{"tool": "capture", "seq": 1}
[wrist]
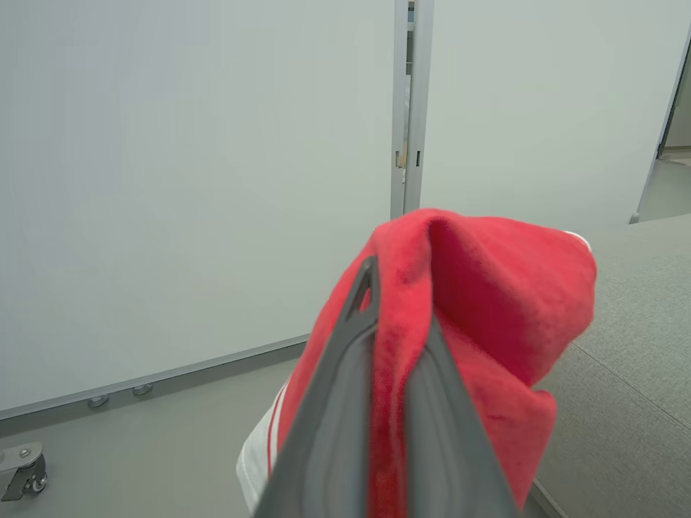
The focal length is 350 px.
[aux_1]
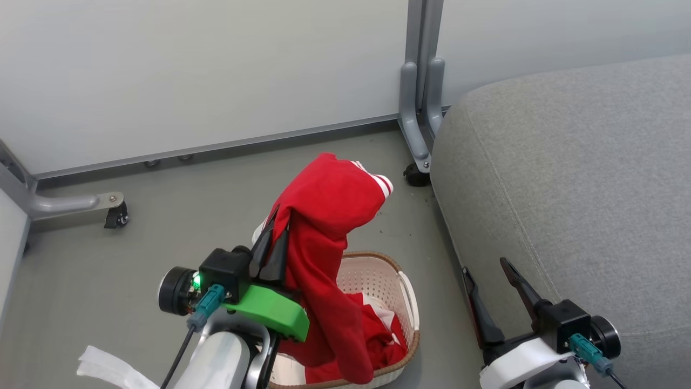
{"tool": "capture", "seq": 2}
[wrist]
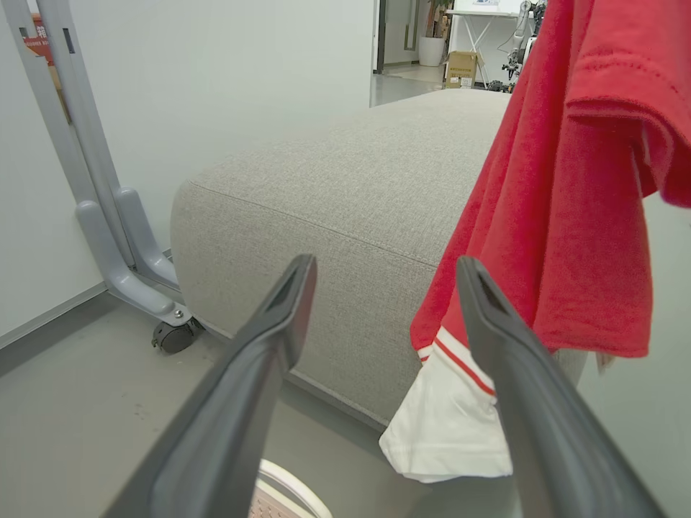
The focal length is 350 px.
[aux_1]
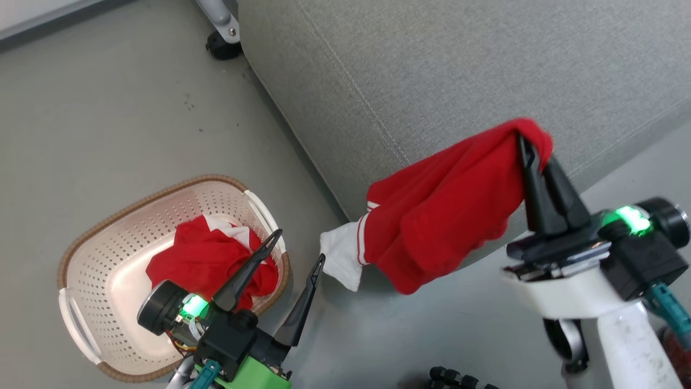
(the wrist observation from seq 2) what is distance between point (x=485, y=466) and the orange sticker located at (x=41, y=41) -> about 73.8 cm
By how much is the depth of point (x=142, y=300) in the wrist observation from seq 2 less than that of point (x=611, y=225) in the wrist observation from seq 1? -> 46.7 cm
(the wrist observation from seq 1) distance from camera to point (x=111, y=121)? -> about 56.8 cm
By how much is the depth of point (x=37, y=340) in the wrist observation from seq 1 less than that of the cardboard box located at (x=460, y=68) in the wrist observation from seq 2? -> 249.5 cm
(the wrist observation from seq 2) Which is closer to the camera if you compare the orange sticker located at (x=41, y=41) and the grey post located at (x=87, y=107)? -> the orange sticker
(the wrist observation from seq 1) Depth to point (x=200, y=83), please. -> about 59.0 cm
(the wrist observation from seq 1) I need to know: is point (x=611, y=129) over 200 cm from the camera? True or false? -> false
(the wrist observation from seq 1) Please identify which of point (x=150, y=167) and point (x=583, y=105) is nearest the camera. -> point (x=150, y=167)
